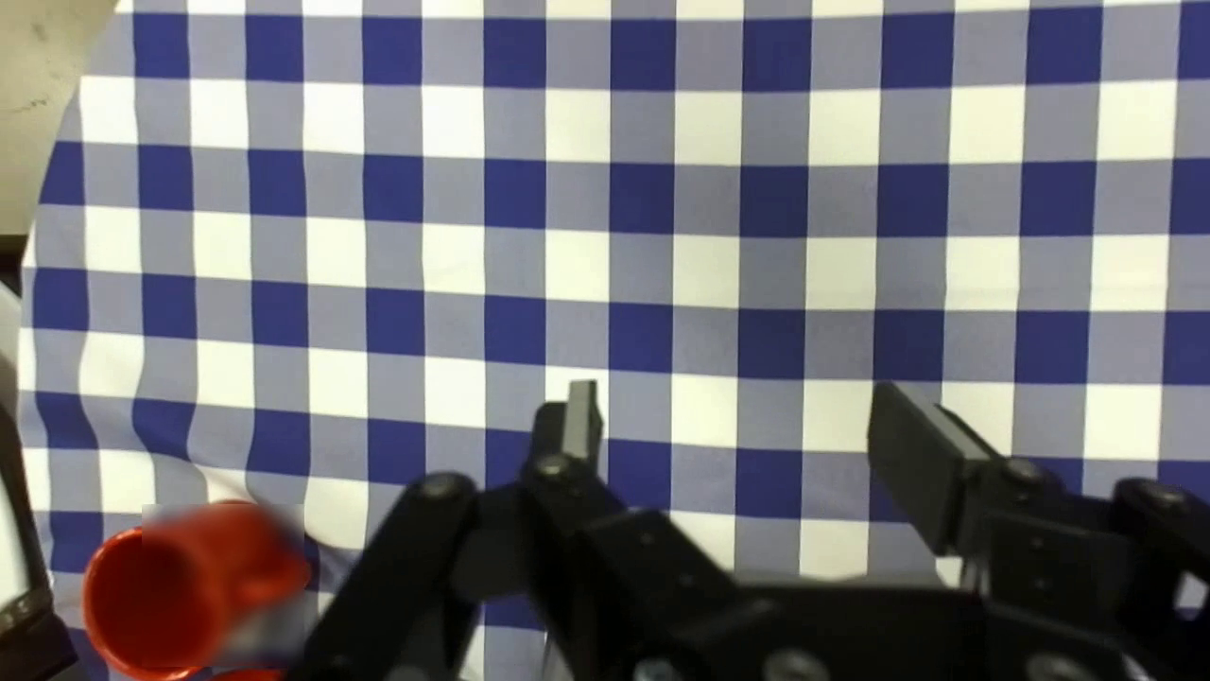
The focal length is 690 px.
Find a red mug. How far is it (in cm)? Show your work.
Position in the image: (224, 575)
Endpoints: (142, 527), (225, 637)
Span in the image = √((225 - 142)² + (637 - 527)²) = 138 px
Real span ≈ 8.0 cm
Distance from the camera = focal length × real span / span in the image = 690 × 8.0 / 138 = 40.0 cm
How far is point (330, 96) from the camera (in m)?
0.45
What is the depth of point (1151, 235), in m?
0.40
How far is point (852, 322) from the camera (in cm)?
42.0
